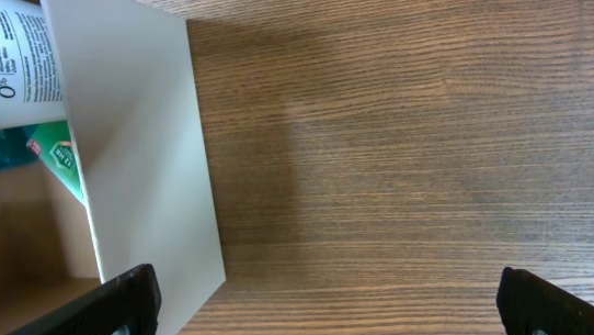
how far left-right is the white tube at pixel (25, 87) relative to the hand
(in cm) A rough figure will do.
13 cm left, approximately.
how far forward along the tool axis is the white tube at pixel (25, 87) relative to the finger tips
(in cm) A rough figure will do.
Still 7 cm.
